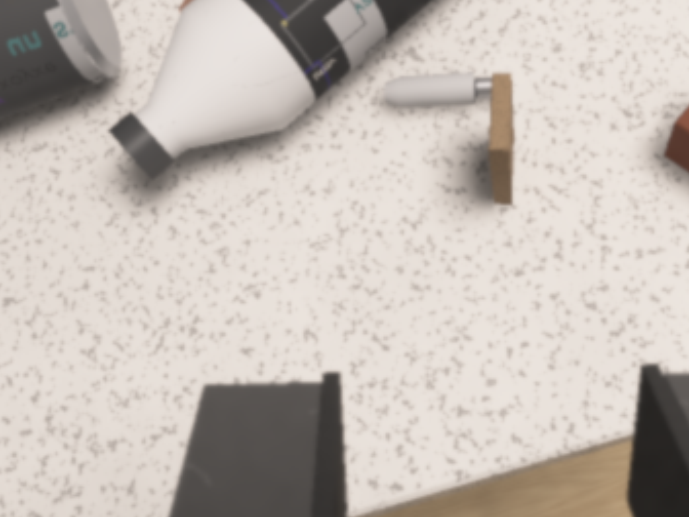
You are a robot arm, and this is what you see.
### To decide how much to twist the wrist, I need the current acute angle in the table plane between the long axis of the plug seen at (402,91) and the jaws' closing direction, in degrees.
3

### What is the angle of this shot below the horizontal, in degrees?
69

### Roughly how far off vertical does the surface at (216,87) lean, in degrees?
45

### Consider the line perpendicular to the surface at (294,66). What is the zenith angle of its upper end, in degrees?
61

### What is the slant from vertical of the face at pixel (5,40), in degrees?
45

